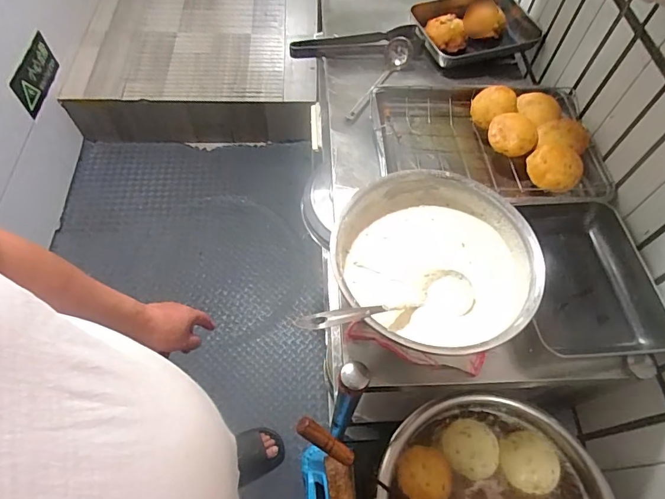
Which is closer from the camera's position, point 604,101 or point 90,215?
point 604,101

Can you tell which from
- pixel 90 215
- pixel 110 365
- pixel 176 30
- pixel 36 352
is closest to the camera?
pixel 36 352

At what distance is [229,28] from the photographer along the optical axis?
1.77m

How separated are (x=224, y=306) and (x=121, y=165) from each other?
776 mm

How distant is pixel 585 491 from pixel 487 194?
18.92 inches

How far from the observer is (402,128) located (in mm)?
828

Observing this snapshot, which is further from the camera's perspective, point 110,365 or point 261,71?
point 261,71

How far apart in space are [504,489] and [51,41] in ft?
6.18

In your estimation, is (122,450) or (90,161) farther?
(90,161)

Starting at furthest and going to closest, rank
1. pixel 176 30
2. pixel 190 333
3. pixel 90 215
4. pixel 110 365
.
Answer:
pixel 176 30 > pixel 90 215 > pixel 190 333 > pixel 110 365

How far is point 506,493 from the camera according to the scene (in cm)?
66.5

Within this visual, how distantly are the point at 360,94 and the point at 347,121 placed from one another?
68 mm

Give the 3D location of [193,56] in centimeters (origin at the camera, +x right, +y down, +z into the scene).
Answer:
(-54.5, -75.9, 170.5)

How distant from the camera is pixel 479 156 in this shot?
30.70 inches

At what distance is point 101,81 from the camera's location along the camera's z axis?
1.62m

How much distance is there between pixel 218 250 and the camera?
153.8 centimetres

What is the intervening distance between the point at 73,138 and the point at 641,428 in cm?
187.5

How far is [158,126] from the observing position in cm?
170.1

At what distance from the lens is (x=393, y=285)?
611mm

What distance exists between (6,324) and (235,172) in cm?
153.0

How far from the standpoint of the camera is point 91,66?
1648 millimetres

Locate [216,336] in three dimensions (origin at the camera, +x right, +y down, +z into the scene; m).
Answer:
(-0.371, 0.280, 1.393)

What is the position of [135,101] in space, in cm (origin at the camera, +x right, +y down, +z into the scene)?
(-72.8, -54.6, 160.4)
